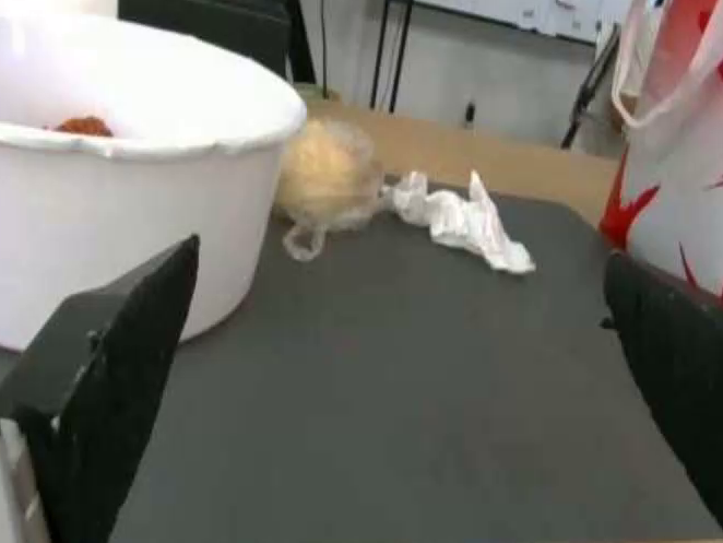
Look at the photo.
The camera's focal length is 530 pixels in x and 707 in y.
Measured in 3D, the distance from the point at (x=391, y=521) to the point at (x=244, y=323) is 0.129 m.
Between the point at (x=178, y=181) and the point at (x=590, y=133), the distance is 2.516 m.
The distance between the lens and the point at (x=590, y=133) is 2.432 m.
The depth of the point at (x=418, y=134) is 0.773 m.
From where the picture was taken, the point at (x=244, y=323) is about 0.312 m away.
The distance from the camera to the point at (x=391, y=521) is 0.233 m.
